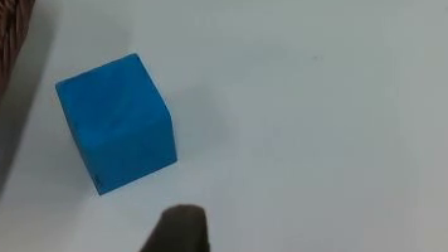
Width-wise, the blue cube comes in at 0.051 metres.
